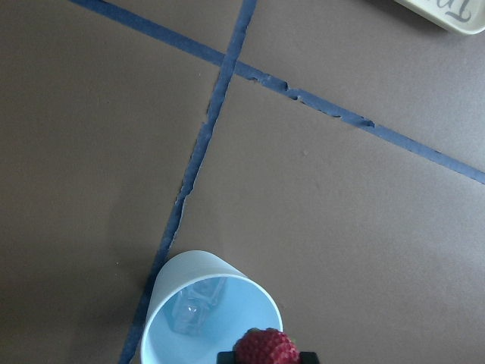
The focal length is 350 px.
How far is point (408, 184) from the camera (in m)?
0.310
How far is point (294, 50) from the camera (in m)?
0.268
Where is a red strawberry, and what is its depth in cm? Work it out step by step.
Location: (267, 346)
Edge pixels: (235, 346), (295, 346)
Apparent span = 295 - 235 = 60 px
Physical span ≈ 2.3 cm
Depth = focal length * physical span / apparent span = 350 * 2.3 / 60 = 13.4 cm
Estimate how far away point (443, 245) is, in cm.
32.9
